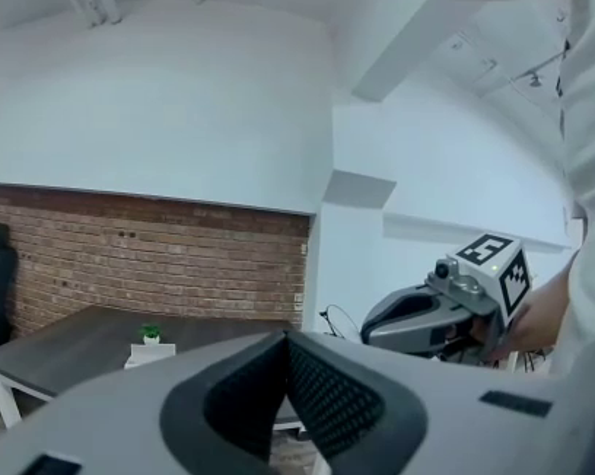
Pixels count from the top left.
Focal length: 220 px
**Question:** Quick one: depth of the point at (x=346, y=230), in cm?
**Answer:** The depth is 123.9 cm.

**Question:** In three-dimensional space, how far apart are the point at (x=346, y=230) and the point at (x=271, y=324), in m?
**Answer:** roughly 0.684 m

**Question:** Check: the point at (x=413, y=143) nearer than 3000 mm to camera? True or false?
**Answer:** true

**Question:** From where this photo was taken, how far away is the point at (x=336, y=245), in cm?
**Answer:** Maybe 121.8 cm.

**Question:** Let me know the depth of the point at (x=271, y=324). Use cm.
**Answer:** Depth: 123.2 cm.

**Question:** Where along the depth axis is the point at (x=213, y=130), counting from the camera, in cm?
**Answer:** Around 110.5 cm.

